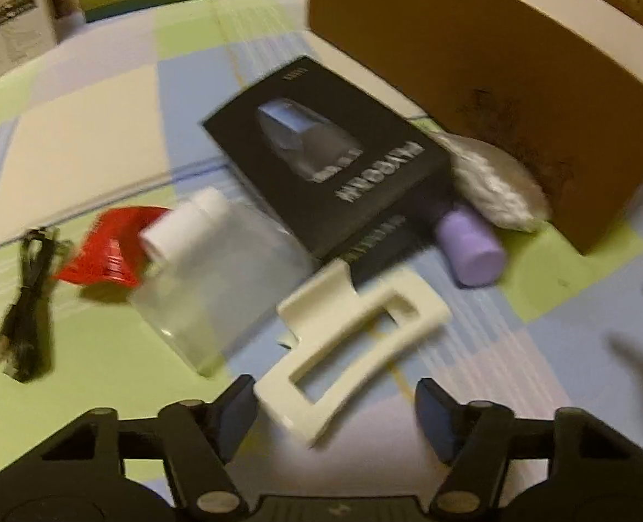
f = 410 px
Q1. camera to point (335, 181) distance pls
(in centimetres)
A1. About 17.8 cm

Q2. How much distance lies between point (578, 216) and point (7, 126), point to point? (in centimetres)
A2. About 47.1 cm

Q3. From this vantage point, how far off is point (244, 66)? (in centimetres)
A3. About 32.7 cm

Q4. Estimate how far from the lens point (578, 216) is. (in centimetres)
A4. About 21.4 cm

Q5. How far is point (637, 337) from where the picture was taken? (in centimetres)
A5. About 18.8 cm

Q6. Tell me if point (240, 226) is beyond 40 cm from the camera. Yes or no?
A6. No

